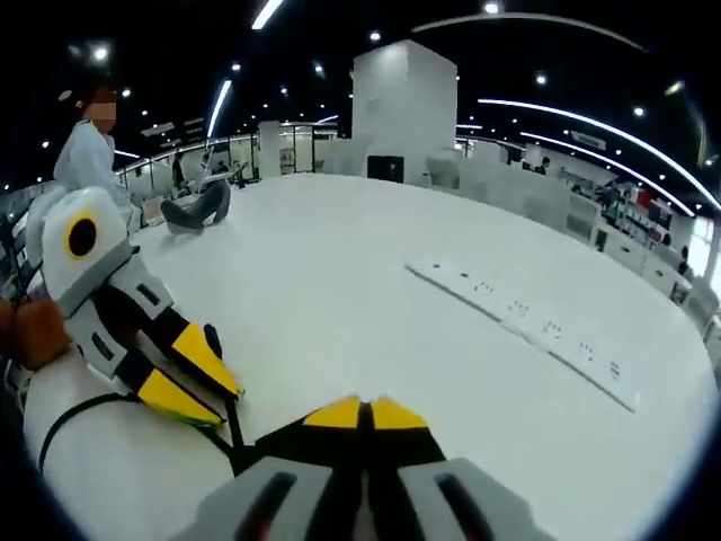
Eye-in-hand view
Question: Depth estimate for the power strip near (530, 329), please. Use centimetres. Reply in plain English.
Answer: From the lens, the power strip near (530, 329) is about 17.6 centimetres away.

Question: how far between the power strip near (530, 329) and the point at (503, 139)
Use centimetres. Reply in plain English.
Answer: The actual distance between the power strip near (530, 329) and the point at (503, 139) is close to 658.9 centimetres.

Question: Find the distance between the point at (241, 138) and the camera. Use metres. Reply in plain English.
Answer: The estimated depth of the point at (241, 138) from the camera is 4.674 metres.

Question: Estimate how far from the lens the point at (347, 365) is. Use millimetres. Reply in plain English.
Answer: The point at (347, 365) sits 150 millimetres from the camera.

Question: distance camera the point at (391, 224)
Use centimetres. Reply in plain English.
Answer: Measured from the camera, the point at (391, 224) is 41.9 centimetres away.

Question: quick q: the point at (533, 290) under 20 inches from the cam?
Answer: yep

